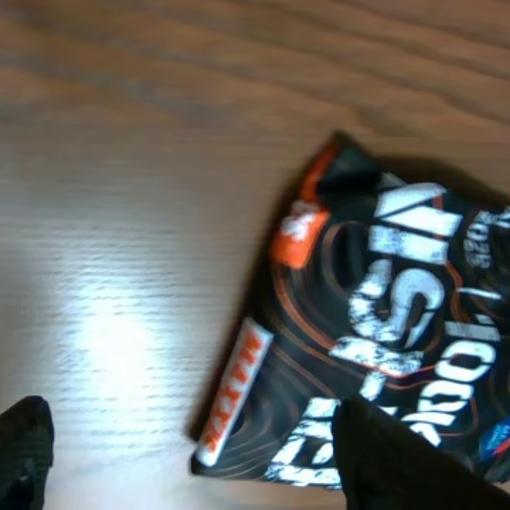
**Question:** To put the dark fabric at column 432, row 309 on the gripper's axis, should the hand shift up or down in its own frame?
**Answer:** down

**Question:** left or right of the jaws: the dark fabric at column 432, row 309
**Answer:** right

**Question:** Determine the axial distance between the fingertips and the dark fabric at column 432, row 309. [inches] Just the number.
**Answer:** 4.6

